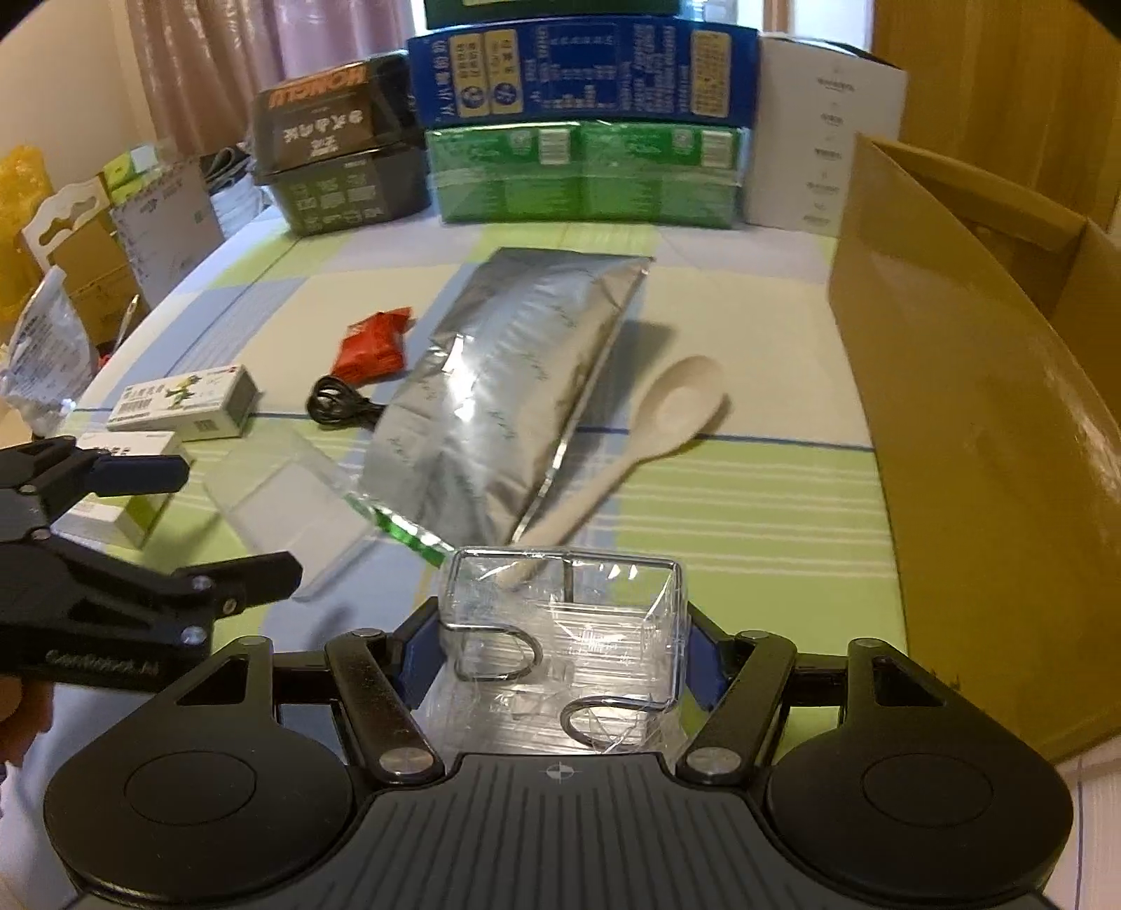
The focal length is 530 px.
Should a rope on the red packet at (371, 352) be pulled rightwards to centre it in the frame? Answer: yes
Which thirds line would the cardboard box at (974, 298) have to cross the centre of the frame to reach: right or left? Answer: left
